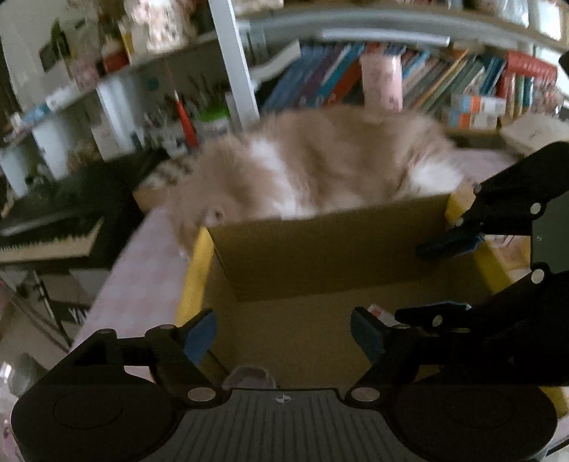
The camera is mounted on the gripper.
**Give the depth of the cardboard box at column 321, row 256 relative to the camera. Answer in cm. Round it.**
Roughly 27 cm.

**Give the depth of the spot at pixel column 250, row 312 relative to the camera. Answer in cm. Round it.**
Roughly 30 cm.

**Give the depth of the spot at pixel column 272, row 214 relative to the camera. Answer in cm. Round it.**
Roughly 35 cm.

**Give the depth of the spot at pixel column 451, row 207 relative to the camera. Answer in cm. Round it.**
Roughly 22 cm.

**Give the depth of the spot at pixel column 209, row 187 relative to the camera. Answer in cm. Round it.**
Roughly 35 cm.

